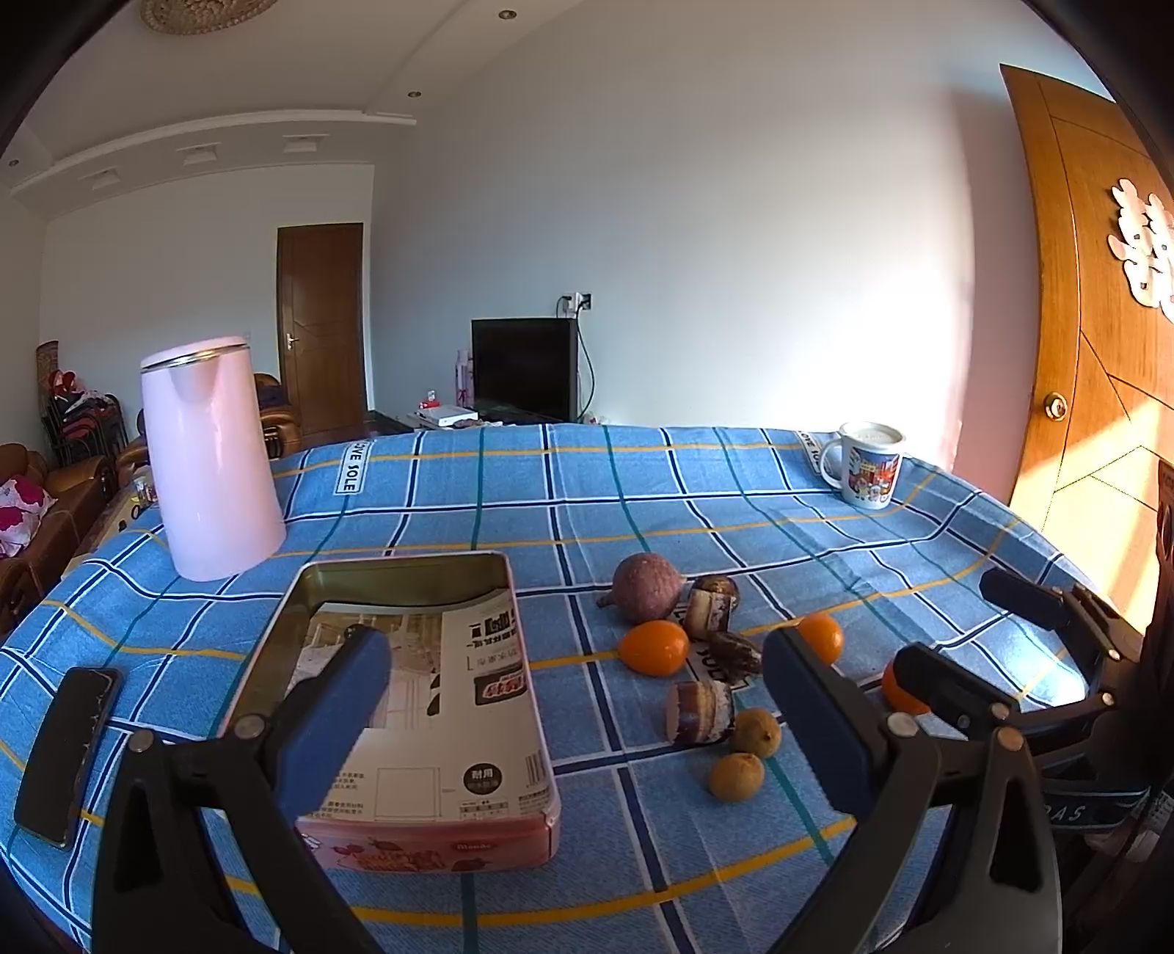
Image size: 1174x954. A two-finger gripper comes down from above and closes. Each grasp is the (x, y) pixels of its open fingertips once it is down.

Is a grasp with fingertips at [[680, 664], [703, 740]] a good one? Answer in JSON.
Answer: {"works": false, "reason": "finger_hits_object"}

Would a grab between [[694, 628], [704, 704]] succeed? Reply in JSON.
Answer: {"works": false, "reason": "slips"}

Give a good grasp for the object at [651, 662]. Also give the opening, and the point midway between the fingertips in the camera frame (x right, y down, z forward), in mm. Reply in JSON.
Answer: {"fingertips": [[627, 698], [636, 623]], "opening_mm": 69, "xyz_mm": [36, 95, 261]}

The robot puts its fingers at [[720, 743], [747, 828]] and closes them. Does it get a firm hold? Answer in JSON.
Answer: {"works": false, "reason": "blocked"}

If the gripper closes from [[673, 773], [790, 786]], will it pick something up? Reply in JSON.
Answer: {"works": true}

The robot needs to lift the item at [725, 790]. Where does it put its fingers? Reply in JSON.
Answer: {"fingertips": [[690, 765], [776, 800]]}

